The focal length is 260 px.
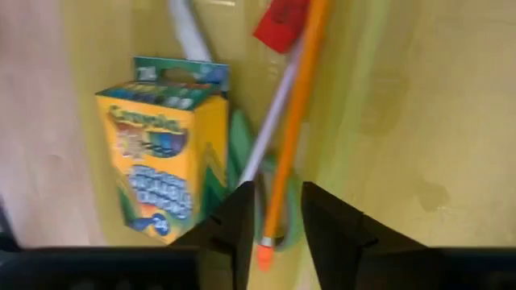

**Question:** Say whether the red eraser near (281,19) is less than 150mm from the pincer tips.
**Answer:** yes

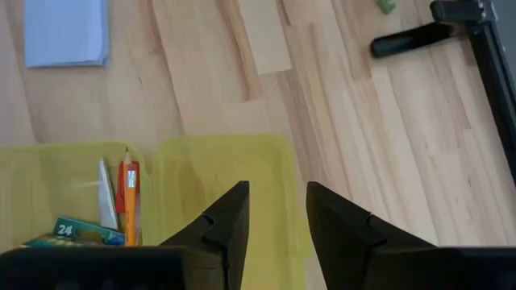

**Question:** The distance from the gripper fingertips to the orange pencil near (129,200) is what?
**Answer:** ~204mm

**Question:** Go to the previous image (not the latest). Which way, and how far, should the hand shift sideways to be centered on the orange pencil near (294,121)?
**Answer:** right: 13mm

